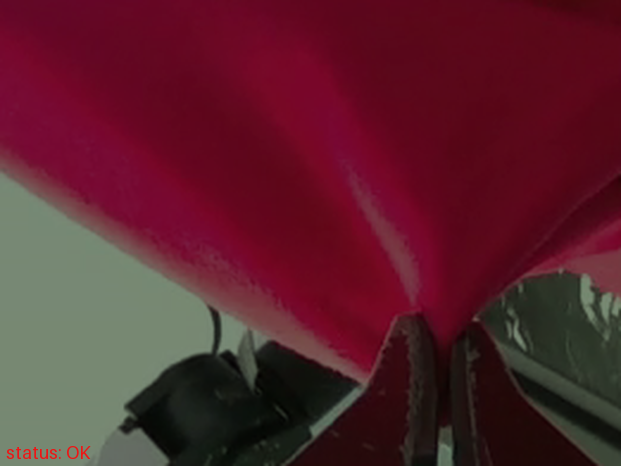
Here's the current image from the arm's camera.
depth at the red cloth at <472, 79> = 181 mm
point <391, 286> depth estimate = 156 mm
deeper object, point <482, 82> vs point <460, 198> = point <482, 82>
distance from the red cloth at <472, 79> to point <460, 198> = 35 mm
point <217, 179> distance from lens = 179 mm
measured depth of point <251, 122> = 184 mm
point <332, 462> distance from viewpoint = 88 mm
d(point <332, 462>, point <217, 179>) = 99 mm
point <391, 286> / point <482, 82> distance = 50 mm
